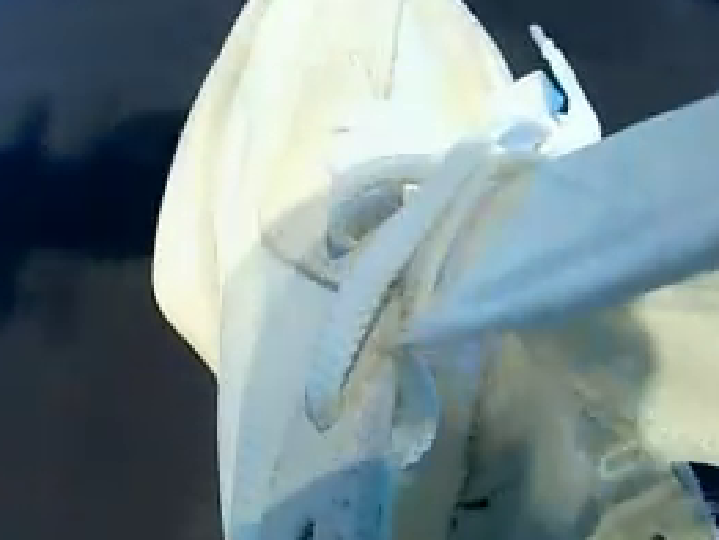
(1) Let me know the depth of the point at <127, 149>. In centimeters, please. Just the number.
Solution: 28.6
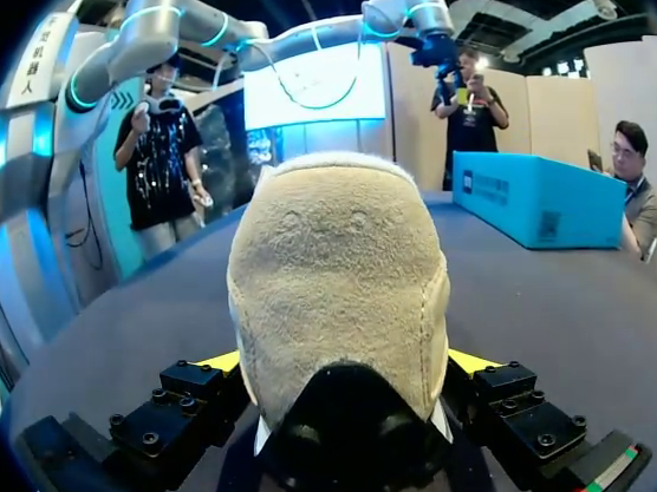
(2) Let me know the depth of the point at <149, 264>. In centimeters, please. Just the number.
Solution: 36.0
